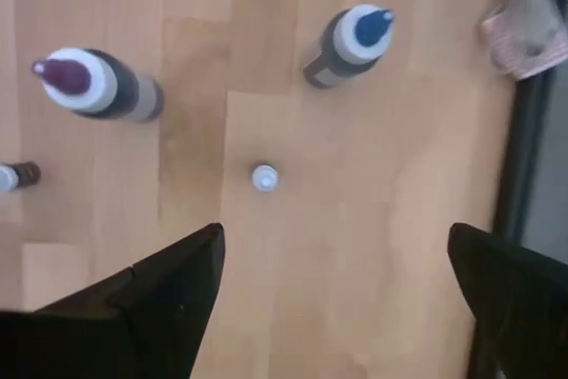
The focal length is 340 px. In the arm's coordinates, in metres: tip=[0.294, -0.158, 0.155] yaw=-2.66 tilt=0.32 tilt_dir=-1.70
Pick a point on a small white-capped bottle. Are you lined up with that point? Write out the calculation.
Small white-capped bottle: at (264, 176)
Where the gripper would land: (278, 193)
Offset right in the picture ≈ -0.013 m
Offset up in the picture ≈ 0.015 m
Picture right, in the arm's axes = (cos(yaw), sin(yaw)) = (cos(-2.66), sin(-2.66)) = (-0.886, -0.463)
Picture up, in the arm's axes = (-sin(yaw), cos(yaw)) = (0.463, -0.886)
Move = offset right × picture right + offset up × picture up = -0.013 × (-0.886, -0.463) + 0.015 × (0.463, -0.886) = (0.018, -0.007) m
Goal = tip + move = (0.294, -0.158) + (0.018, -0.007) = (0.312, -0.165) m
Distance to move = √(0.018² + (-0.007)²) = 0.019 m
Lined up (within 0.02 m)? 0.019 < 0.02, so yes
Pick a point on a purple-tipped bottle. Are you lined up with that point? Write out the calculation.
Purple-tipped bottle: at (92, 85)
Where the gripper would land: (278, 193)
Offset right in the picture ≈ -0.094 m
Offset up in the picture ≈ 0.060 m
Picture right, in the arm's axes = (cos(yaw), sin(yaw)) = (cos(-2.66), sin(-2.66)) = (-0.886, -0.463)
Picture up, in the arm's axes = (-sin(yaw), cos(yaw)) = (0.463, -0.886)
Move = offset right × picture right + offset up × picture up = -0.094 × (-0.886, -0.463) + 0.060 × (0.463, -0.886) = (0.111, -0.010) m
Goal = tip + move = (0.294, -0.158) + (0.111, -0.010) = (0.405, -0.168) m
Distance to move = √(0.111² + (-0.010)²) = 0.111 m
Lined up (within 0.02 m)? 0.111 ≥ 0.02, so no
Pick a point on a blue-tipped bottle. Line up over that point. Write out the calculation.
Blue-tipped bottle: at (350, 42)
Where the gripper would land: (278, 193)
Offset right in the picture ≈ 0.025 m
Offset up in the picture ≈ 0.085 m
Picture right, in the arm's axes = (cos(yaw), sin(yaw)) = (cos(-2.66), sin(-2.66)) = (-0.886, -0.463)
Picture up, in the arm's axes = (-sin(yaw), cos(yaw)) = (0.463, -0.886)
Move = offset right × picture right + offset up × picture up = 0.025 × (-0.886, -0.463) + 0.085 × (0.463, -0.886) = (0.017, -0.087) m
Goal = tip + move = (0.294, -0.158) + (0.017, -0.087) = (0.311, -0.245) m
Distance to move = √(0.017² + (-0.087)²) = 0.089 m
Already lined up (within 0.02 m)? 0.089 ≥ 0.02, so no
